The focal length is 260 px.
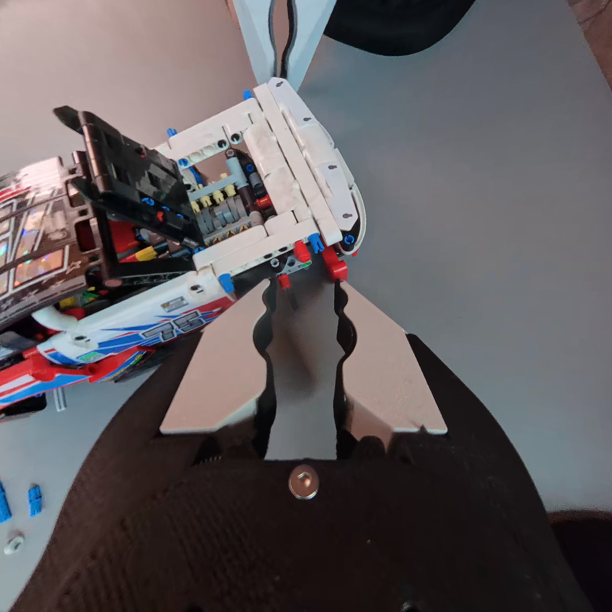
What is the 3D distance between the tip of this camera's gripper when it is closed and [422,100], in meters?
0.16

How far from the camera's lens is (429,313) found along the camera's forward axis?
155 mm

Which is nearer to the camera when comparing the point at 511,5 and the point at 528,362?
the point at 528,362

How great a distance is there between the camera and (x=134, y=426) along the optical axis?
0.208 feet

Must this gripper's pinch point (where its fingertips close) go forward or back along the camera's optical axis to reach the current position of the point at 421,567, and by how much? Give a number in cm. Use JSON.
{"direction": "back", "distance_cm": 11.2}

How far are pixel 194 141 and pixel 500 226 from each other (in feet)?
0.62

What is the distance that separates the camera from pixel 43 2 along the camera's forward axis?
0.25m

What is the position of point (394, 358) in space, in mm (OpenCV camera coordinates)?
(29, 17, 84)

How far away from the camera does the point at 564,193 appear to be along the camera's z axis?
0.16m

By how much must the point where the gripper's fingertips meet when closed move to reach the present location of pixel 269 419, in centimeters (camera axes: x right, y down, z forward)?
(-1.1, 4.8, -7.6)

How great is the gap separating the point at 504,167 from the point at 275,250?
6.40 inches

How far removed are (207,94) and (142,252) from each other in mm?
165

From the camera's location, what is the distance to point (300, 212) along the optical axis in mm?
126

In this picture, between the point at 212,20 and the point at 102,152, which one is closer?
the point at 102,152

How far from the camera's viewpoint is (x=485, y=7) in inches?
7.52

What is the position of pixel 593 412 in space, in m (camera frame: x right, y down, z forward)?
(0.151, 0.056, 0.135)

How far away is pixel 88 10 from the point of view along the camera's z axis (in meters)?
0.24

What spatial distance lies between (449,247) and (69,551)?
0.632 ft

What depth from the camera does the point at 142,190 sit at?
106 mm

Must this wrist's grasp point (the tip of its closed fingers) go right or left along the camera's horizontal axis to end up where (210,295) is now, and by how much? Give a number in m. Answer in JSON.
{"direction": "left", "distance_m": 0.048}

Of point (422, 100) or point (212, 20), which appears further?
point (212, 20)

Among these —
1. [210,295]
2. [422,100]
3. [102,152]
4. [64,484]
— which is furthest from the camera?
[422,100]

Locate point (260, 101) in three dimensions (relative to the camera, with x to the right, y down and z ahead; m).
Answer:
(-0.025, -0.113, 0.141)

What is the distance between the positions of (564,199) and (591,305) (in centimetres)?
6.7

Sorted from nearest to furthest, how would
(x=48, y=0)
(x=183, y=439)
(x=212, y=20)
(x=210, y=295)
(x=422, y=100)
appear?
(x=183, y=439)
(x=210, y=295)
(x=422, y=100)
(x=212, y=20)
(x=48, y=0)

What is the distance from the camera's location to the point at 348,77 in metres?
0.19

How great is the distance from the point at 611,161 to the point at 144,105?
33.6 cm
